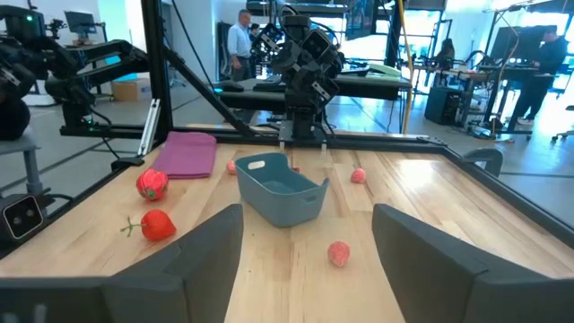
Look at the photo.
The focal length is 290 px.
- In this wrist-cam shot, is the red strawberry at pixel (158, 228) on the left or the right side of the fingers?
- Left
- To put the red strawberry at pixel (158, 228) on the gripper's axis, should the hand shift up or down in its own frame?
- Down
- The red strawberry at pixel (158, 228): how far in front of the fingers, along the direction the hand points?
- 21.9 cm
